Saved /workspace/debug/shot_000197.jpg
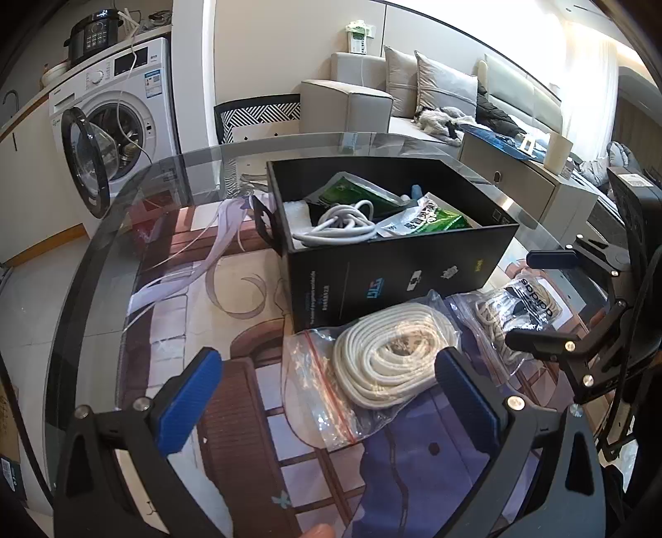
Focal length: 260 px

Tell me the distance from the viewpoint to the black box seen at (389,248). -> About 131 mm.
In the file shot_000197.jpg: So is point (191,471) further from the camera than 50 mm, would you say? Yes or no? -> yes
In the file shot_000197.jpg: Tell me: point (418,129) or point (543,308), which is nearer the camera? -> Point (543,308) is in front.
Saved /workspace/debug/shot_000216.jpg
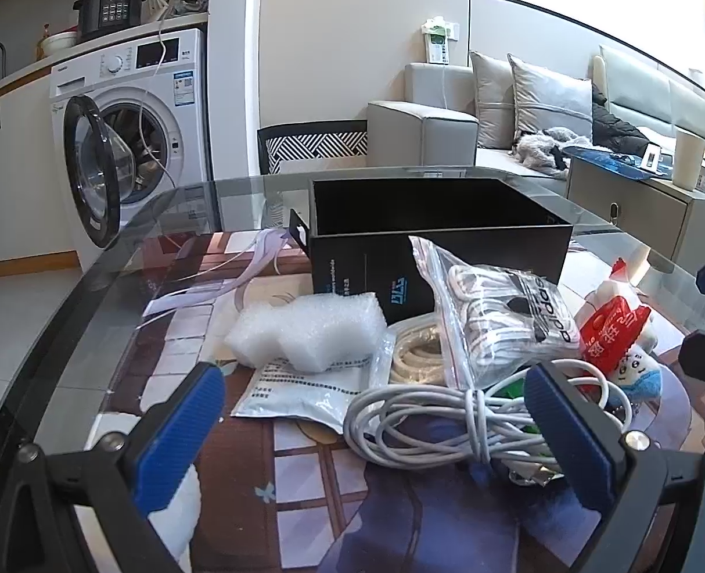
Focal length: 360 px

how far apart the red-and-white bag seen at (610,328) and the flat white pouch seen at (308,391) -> ~175 mm
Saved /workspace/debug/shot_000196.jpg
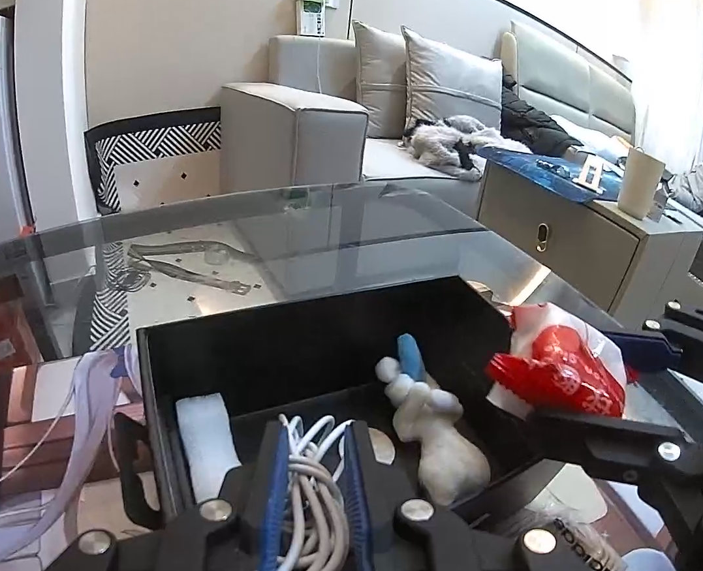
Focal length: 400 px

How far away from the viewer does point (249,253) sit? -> 422 mm, roughly.
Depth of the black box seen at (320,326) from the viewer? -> Close to 200 mm.
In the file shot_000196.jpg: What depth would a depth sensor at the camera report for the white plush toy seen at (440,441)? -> About 182 mm from the camera.
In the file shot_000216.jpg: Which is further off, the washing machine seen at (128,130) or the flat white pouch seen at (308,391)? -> Farther: the washing machine
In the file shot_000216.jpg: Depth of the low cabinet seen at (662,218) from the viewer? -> About 559 mm.
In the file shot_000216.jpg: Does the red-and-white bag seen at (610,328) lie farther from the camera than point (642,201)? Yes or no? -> no
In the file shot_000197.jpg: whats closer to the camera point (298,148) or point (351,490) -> Point (351,490) is closer.
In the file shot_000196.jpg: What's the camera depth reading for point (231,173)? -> 1351 mm.
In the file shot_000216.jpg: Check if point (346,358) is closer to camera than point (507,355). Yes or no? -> no
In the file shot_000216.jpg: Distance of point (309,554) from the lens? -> It's about 114 mm away.
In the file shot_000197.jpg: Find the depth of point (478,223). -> The depth is 195 mm.
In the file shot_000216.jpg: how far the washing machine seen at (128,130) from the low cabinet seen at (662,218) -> Roughly 1537 mm.
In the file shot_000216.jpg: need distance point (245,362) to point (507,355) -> I get 144 mm.
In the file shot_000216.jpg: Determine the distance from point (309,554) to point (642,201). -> I get 902 mm.
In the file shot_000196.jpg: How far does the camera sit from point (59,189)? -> The depth is 805 mm.
